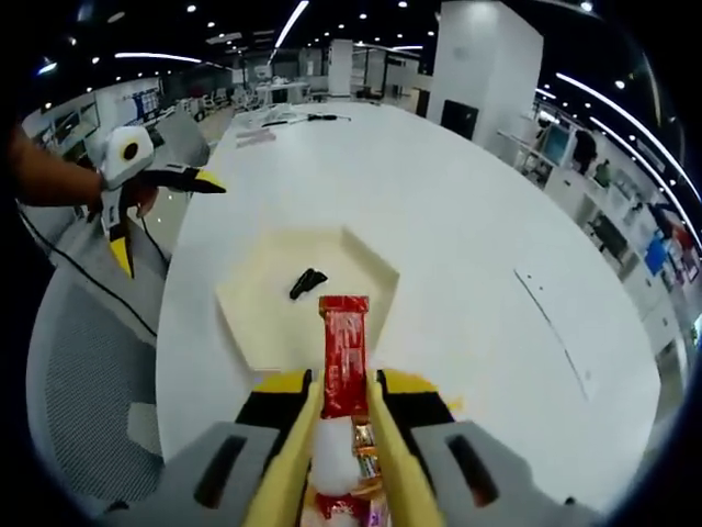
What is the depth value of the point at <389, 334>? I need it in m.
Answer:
0.258m
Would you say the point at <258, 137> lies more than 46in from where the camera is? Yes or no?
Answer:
no
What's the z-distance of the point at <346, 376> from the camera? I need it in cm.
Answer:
13.0cm
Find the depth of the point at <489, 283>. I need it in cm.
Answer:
31.7cm
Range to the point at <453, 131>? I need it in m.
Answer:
2.114m
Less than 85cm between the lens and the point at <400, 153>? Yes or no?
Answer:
yes
